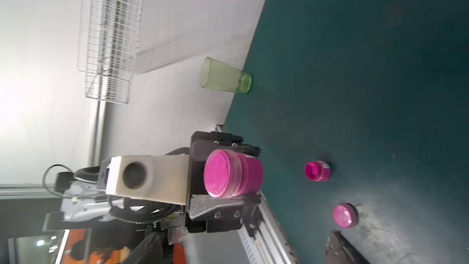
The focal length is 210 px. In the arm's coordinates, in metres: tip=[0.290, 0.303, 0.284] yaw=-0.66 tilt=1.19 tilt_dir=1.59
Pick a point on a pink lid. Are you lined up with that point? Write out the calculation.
Pink lid: pixel (344, 212)
Spot straight below the gripper: (449, 223)
Error right in the image ≈ -0.119 m
Error up in the image ≈ 0.009 m
Image right, in the arm's axes = (cos(yaw), sin(yaw)) = (cos(-0.66), sin(-0.66)) = (0.790, -0.613)
Image up, in the arm's axes = (-sin(yaw), cos(yaw)) = (0.613, 0.790)
Move = error right · image right + error up · image up = -0.119 · (0.790, -0.613) + 0.009 · (0.613, 0.790) = (-0.088, 0.080) m
Goal = tip + move = (0.290, 0.303) + (-0.088, 0.080) = (0.202, 0.383) m
Distance to move = √((-0.088)² + 0.080²) = 0.119 m
Lined up (within 0.02 m)? 0.119 ≥ 0.02, so no
